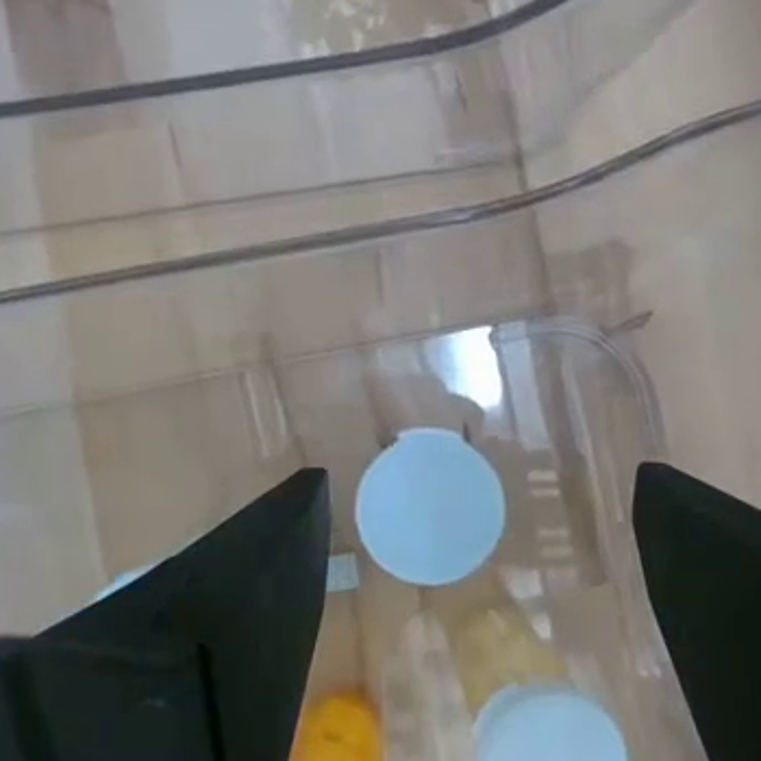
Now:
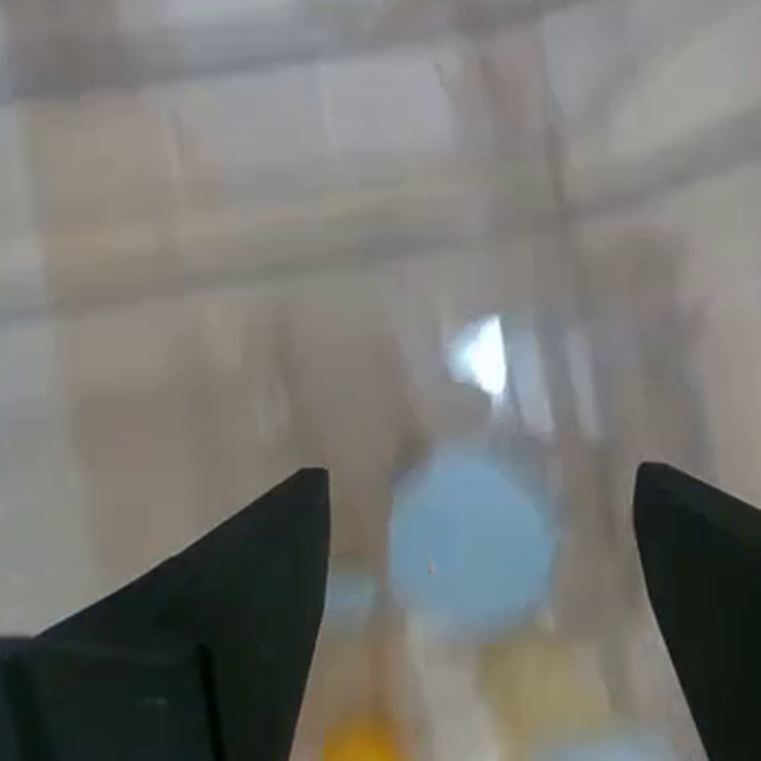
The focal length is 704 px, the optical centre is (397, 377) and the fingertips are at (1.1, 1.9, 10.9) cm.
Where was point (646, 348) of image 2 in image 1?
[602, 353]
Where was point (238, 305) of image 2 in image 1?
[228, 316]
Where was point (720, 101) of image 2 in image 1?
[666, 112]
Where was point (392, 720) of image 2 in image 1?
[373, 686]
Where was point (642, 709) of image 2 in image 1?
[595, 669]
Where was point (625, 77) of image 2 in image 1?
[582, 97]
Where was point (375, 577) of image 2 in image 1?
[353, 550]
